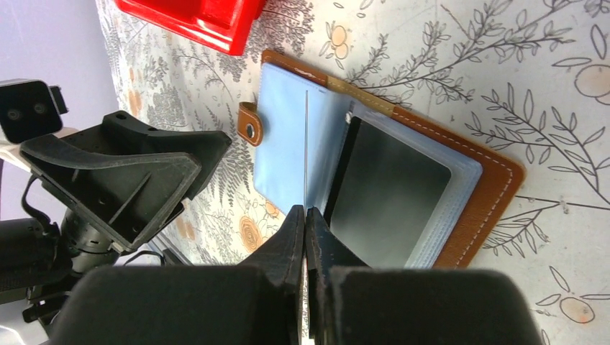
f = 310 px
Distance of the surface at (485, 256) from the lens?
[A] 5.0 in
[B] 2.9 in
[A]

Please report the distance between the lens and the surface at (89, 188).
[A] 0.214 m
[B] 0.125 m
[A]

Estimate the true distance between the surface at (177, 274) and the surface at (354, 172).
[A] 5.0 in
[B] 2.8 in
[A]

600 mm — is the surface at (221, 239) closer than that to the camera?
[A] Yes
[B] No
[A]

